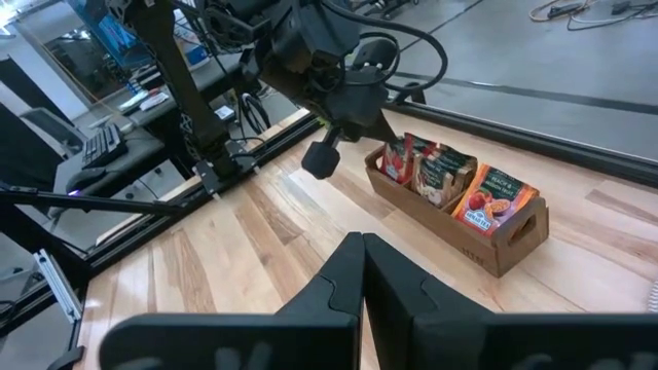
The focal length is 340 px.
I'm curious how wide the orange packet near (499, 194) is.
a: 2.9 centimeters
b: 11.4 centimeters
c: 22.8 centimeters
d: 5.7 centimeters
d
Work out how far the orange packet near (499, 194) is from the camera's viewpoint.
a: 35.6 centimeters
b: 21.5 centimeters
a
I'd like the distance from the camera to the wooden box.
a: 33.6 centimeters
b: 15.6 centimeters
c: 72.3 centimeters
a
